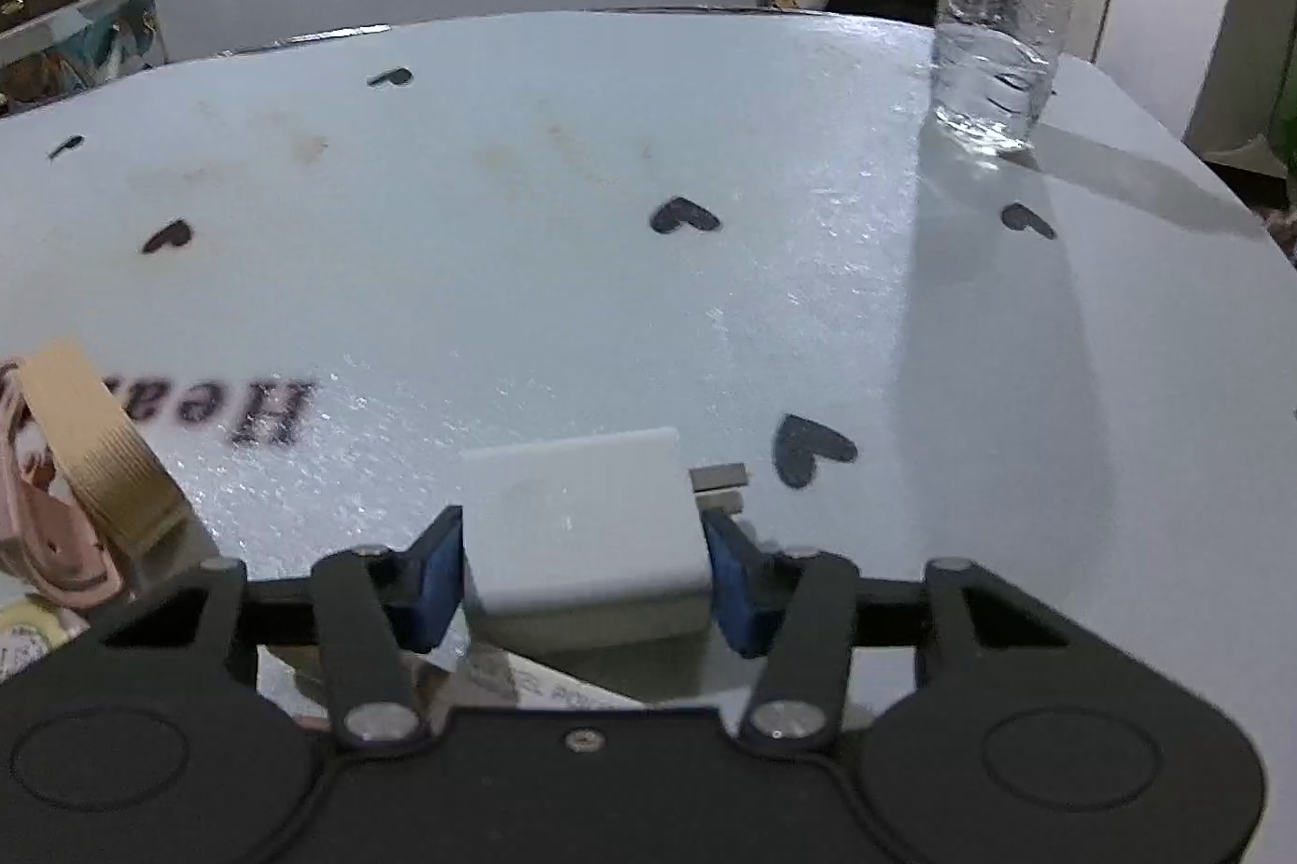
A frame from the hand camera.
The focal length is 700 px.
<question>If the robot picked up the tan tape roll at (x=96, y=450), which horizontal direction would it need to carry it to reach the white charger at (x=586, y=534)?</question>
<answer>Right.</answer>
<question>is a 2 centimeters opening between the fingers too small for the white charger at (x=586, y=534)?</question>
<answer>Yes.</answer>
